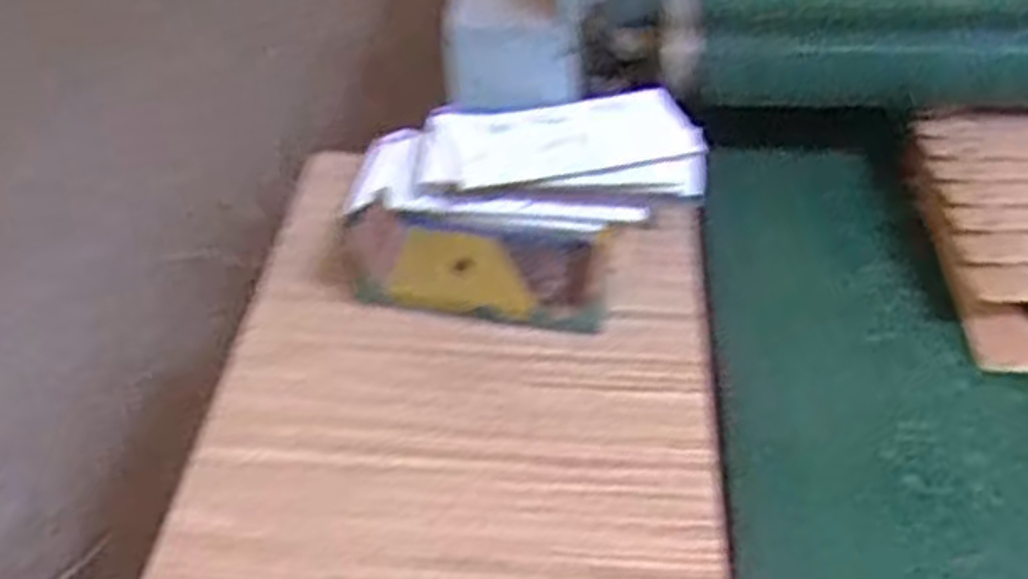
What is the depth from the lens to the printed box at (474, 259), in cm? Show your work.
Edge pixels: (345, 245), (604, 286)
Real size parallel to the image plane ≈ 24.2 cm
Size in the image = √((604 − 345)² + (286 − 245)²) = 262 px
Focal length ≈ 1030 px
Distance = focal length × real size ÷ size in the image = 1030 × 24.2 ÷ 262 = 95.1 cm
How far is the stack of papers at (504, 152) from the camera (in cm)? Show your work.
Edge pixels: (351, 188), (707, 152)
Real size parallel to the image plane ≈ 35.8 cm
Size in the image = √((707 − 351)² + (188 − 152)²) = 358 px
Distance = focal length × real size ÷ size in the image = 1030 × 35.8 ÷ 358 = 103.0 cm
